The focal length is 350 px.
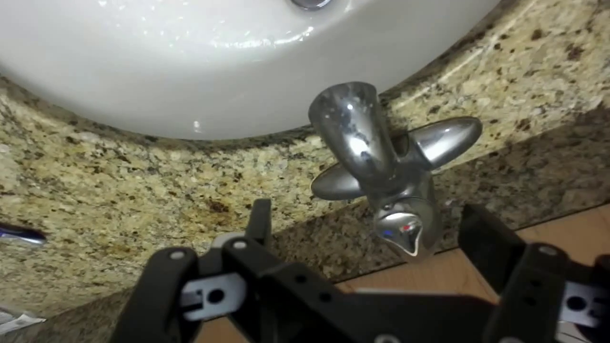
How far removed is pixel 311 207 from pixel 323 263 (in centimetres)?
6.2

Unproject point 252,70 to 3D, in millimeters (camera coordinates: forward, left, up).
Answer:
(284, 43, 84)

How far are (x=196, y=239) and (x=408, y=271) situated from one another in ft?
0.807

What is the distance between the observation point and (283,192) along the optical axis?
1.190 feet

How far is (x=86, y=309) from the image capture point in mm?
526

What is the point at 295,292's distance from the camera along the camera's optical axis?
86 mm

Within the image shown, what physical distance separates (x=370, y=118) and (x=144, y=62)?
0.183m

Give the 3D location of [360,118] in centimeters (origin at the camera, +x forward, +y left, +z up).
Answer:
(19.9, -3.2, 3.1)

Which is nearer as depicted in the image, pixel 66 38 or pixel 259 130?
pixel 66 38

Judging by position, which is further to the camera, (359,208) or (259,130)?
(359,208)

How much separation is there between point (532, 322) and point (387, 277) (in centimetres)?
27.0

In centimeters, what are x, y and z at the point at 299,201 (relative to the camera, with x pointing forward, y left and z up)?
(38.0, 0.6, -3.1)

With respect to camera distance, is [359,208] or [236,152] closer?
[236,152]

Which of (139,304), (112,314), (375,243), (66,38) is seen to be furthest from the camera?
(112,314)

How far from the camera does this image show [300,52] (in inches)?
10.84

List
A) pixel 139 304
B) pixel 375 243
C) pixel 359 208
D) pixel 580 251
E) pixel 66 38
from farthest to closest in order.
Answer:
1. pixel 359 208
2. pixel 375 243
3. pixel 580 251
4. pixel 66 38
5. pixel 139 304

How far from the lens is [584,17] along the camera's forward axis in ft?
0.791

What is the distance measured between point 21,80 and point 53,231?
0.197m

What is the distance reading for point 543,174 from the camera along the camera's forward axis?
310 mm

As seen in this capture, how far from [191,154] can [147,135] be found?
42 millimetres

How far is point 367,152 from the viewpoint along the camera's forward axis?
0.209 metres

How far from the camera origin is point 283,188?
0.358m

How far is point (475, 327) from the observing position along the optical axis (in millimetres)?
84
